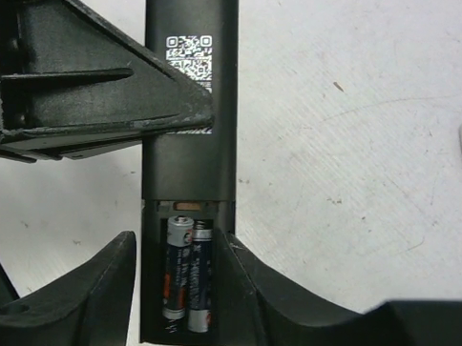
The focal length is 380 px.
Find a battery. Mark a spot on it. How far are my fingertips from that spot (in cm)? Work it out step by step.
Where the fingertips would meet: pixel (174, 241), depth ≈ 14.9 cm
Battery: pixel (178, 224), depth ≈ 14.8 cm
Forward = object depth - fingertip depth = 14.8 - 14.9 = -0.1 cm
Right of the fingertips ≈ 0.2 cm
Down from the fingertips ≈ -0.7 cm
Straight-line distance = sqrt(forward^2 + right^2 + down^2) = sqrt((-0.1)^2 + 0.2^2 + (-0.7)^2) = 0.7 cm
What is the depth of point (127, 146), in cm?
17.6
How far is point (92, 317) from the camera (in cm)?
7.7
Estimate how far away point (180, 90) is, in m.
0.146
